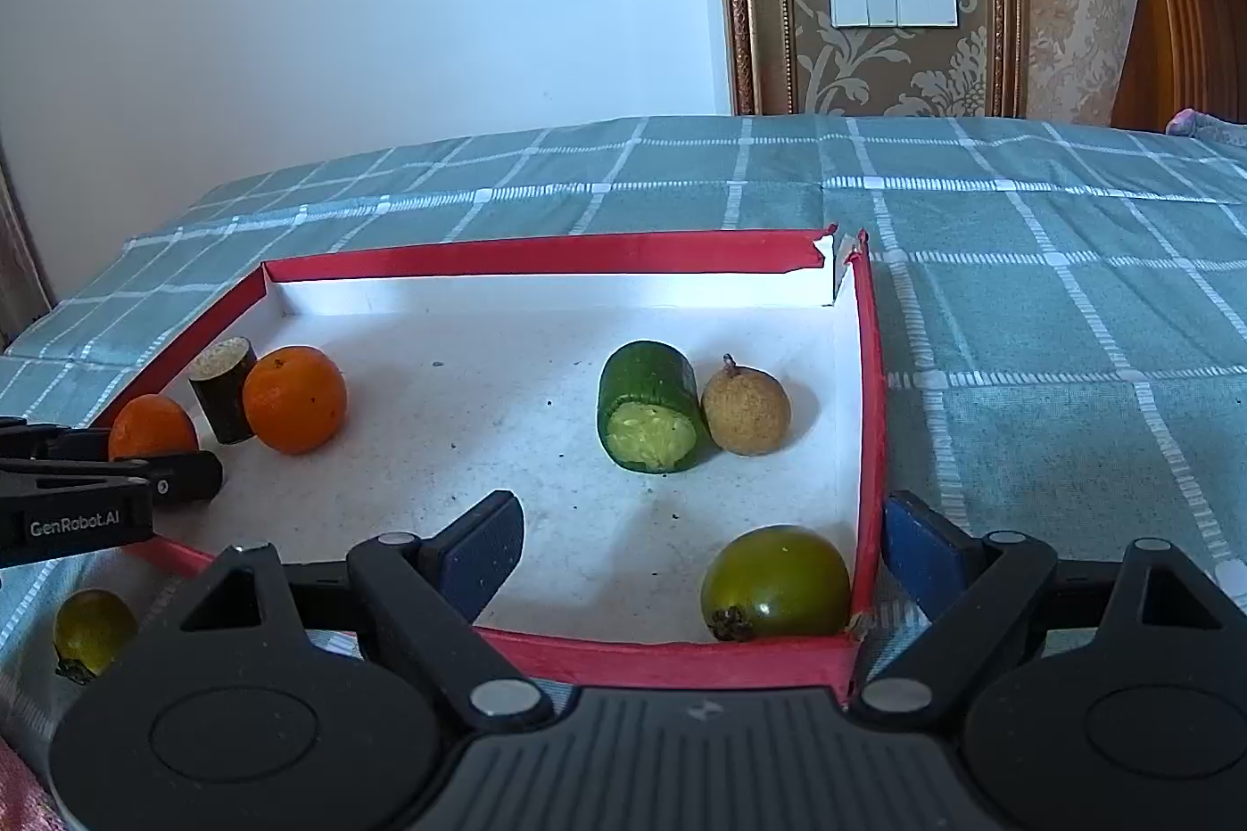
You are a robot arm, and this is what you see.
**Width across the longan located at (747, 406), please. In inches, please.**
1.2 inches.

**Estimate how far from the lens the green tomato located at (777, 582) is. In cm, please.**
13.9 centimetres.

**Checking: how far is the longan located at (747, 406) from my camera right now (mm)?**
205 millimetres.

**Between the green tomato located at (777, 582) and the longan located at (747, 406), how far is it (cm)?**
7.3 centimetres.

